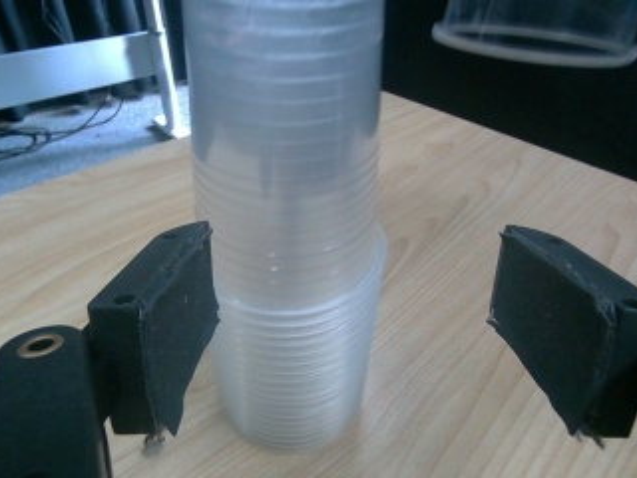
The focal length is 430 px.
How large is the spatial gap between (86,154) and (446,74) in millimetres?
1305

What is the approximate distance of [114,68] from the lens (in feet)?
4.921

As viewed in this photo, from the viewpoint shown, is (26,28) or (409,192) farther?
(26,28)

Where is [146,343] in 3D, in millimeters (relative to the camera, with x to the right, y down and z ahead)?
(-27, 17, 68)

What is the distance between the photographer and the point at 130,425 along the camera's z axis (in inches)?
2.83

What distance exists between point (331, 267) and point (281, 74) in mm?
58

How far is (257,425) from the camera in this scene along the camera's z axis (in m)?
0.180

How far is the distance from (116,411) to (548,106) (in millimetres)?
1310

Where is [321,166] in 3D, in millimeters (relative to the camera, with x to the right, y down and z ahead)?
(1, -19, 115)

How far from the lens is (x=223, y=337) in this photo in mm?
152

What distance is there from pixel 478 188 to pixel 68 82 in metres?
1.507

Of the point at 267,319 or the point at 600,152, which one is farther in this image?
the point at 600,152

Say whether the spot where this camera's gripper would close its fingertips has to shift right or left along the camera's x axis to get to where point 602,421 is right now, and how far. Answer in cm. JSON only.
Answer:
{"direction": "right", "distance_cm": 4.0}

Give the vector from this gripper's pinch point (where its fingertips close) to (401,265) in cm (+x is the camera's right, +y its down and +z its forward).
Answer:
(4.7, 1.0, 17.6)

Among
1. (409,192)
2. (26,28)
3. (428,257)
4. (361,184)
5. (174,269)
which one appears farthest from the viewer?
(26,28)

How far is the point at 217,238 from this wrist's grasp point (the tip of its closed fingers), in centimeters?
4.3

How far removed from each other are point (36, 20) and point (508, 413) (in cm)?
203.5

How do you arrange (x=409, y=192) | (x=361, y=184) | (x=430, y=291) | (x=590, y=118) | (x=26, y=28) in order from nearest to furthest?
(x=361, y=184)
(x=430, y=291)
(x=409, y=192)
(x=590, y=118)
(x=26, y=28)

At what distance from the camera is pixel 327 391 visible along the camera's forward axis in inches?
6.52

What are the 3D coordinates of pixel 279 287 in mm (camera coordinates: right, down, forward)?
(-12, 15, 131)

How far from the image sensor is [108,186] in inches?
14.03

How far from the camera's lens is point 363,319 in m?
0.158

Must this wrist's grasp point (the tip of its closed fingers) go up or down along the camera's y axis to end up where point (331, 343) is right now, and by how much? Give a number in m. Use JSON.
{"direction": "down", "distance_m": 0.028}

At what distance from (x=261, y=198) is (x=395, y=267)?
7.30 inches

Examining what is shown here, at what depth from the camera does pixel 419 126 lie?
0.467m

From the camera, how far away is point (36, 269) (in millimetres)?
275

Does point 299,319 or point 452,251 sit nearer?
point 299,319
